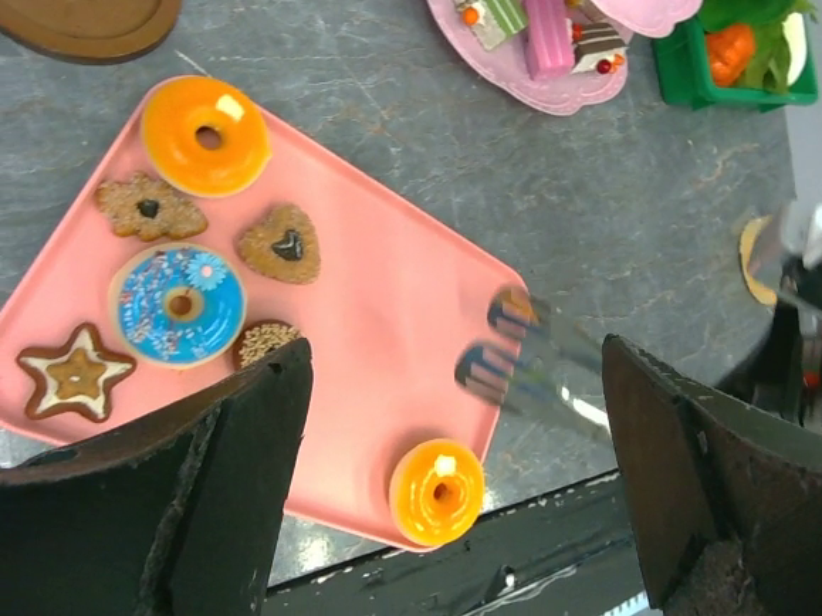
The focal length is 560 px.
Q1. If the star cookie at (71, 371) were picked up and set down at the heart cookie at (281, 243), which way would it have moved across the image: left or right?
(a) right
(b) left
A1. a

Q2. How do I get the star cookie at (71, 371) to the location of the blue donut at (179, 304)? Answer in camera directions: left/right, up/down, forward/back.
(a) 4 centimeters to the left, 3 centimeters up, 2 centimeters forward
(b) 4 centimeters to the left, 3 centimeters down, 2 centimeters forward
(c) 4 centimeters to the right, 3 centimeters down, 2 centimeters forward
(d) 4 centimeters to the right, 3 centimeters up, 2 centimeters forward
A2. d

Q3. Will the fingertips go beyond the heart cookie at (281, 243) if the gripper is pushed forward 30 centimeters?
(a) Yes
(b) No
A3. a

